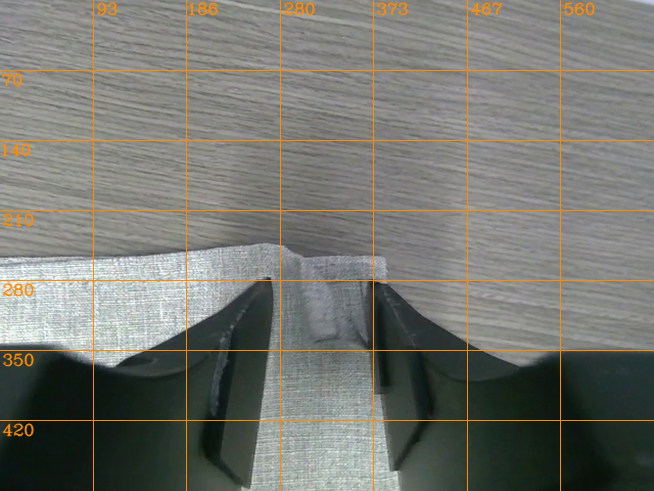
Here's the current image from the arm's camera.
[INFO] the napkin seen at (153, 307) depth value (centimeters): 16
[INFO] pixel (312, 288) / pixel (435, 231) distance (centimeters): 6
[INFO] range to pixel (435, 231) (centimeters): 17
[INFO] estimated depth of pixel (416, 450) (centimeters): 8
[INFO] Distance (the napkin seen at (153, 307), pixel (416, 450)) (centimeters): 12
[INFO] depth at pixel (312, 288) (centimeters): 16
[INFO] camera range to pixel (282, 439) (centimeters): 16
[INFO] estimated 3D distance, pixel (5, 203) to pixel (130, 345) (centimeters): 8
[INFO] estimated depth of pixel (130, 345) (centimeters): 16
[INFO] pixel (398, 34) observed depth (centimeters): 17
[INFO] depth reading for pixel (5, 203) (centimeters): 16
